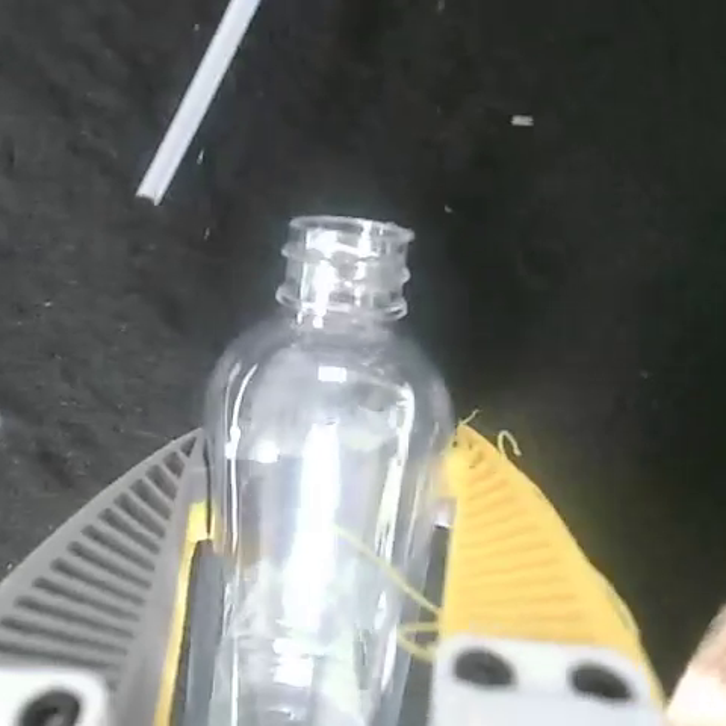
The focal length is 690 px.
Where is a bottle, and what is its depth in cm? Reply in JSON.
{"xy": [328, 409], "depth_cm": 11.1}
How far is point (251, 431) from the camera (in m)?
0.114
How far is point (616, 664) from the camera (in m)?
0.075
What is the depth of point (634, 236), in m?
0.124
